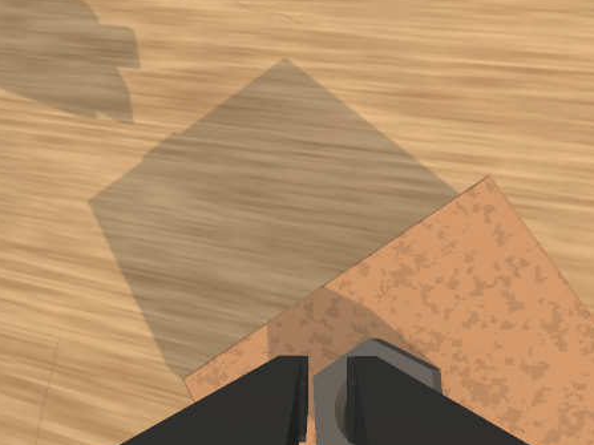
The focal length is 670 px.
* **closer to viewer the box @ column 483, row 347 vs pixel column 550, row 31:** box @ column 483, row 347
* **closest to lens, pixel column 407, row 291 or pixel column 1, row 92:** pixel column 407, row 291
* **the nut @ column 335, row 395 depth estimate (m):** 0.177
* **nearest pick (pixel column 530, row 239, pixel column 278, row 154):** pixel column 530, row 239
